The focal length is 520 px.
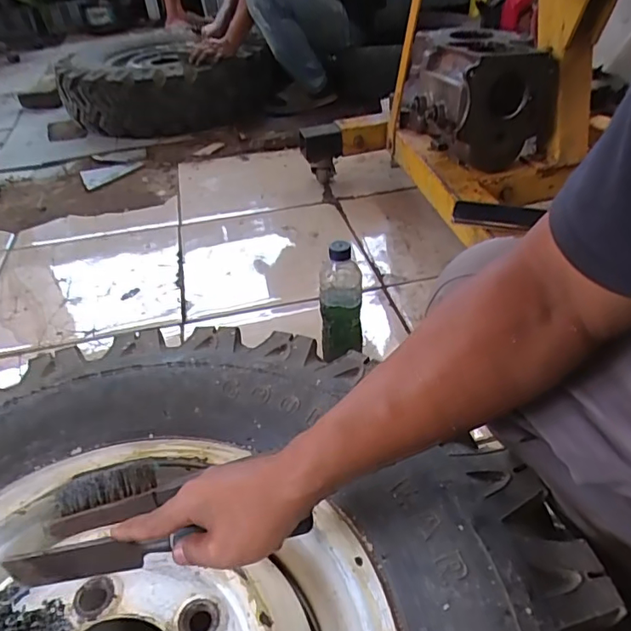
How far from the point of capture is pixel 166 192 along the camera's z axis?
1.453 metres

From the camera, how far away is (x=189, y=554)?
1.266 ft

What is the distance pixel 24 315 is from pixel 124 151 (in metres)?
0.826

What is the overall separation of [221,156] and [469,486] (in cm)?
142.4

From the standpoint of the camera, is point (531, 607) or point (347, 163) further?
point (347, 163)

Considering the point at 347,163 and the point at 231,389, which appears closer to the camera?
the point at 231,389

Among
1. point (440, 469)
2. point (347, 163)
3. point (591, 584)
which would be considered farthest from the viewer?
point (347, 163)

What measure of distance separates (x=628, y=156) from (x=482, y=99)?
30.48 inches

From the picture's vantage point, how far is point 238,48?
1674 millimetres

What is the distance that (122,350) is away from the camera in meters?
0.636

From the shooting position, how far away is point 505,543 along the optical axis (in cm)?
41.2

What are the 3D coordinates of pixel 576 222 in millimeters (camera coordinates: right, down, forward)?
(146, -52, 292)

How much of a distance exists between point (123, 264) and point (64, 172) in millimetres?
663

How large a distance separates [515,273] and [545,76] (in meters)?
0.832

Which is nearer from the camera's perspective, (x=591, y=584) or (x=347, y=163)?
(x=591, y=584)

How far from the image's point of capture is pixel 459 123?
3.212 ft

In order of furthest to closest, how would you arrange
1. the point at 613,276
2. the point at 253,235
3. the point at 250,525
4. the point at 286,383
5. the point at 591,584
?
the point at 253,235 > the point at 286,383 > the point at 591,584 > the point at 250,525 > the point at 613,276

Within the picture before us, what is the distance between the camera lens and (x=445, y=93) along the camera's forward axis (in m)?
0.998

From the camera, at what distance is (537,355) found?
12.78 inches

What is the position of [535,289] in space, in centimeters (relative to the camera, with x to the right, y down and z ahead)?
(13.5, -1.6, 32.0)

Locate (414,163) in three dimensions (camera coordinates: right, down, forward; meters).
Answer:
(0.218, -0.334, 1.147)

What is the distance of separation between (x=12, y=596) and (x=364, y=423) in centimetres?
34.5

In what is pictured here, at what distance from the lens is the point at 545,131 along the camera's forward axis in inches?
40.37
